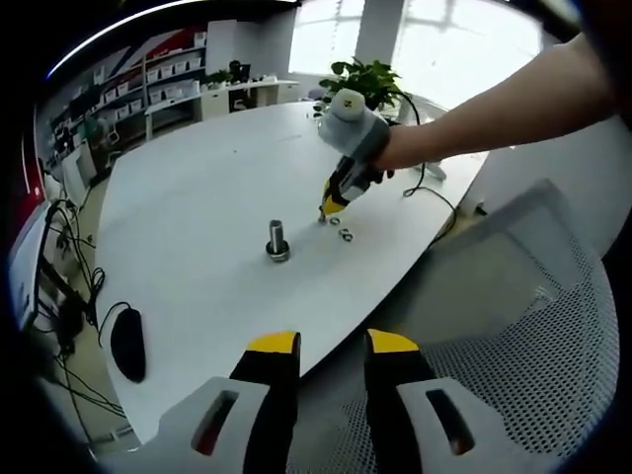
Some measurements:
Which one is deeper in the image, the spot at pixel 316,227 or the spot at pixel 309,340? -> The spot at pixel 316,227
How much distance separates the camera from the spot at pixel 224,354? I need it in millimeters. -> Around 209 mm
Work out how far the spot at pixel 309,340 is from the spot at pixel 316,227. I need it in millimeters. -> Around 203 mm
